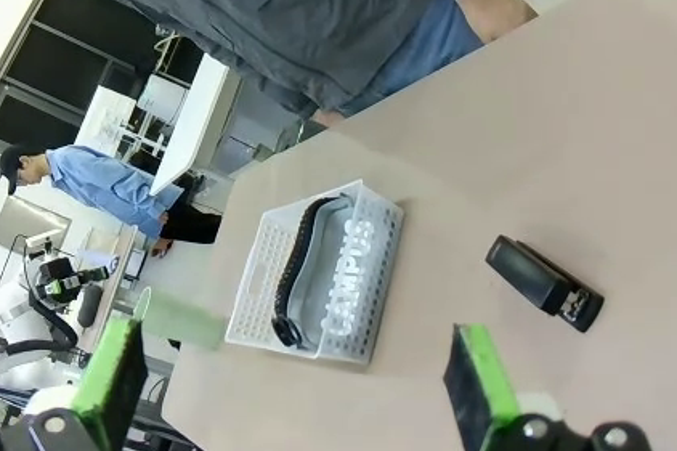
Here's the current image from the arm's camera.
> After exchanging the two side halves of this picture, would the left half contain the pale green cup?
no
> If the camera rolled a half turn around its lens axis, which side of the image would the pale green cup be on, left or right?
right
